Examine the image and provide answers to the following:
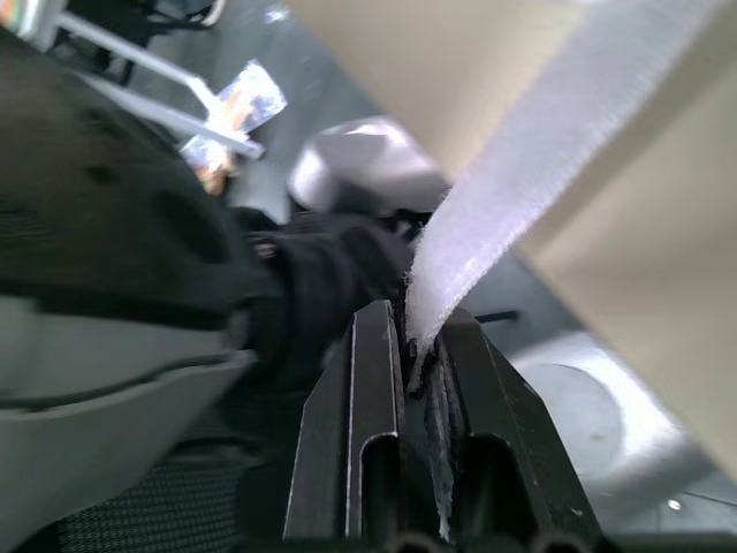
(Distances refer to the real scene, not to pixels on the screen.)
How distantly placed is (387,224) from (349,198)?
0.115ft

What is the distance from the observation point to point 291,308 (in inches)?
8.80

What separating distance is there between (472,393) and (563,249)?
61 millimetres

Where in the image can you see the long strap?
(519, 174)

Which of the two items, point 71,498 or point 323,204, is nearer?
point 71,498

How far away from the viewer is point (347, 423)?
64mm

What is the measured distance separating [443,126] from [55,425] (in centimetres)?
13.1

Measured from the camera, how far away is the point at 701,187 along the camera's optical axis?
0.312 feet

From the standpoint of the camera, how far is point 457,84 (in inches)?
5.66

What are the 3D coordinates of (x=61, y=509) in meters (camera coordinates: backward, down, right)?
(-0.122, 0.064, -0.084)

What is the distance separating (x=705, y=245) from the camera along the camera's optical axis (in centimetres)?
9.3

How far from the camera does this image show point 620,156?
0.107m

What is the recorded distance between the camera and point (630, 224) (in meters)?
0.104

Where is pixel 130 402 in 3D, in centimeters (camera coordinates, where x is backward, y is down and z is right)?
(-11.4, 3.2, -6.0)

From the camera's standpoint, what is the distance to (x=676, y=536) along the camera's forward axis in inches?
2.05

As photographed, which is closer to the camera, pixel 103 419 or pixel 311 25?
pixel 103 419

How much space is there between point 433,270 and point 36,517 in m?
0.120
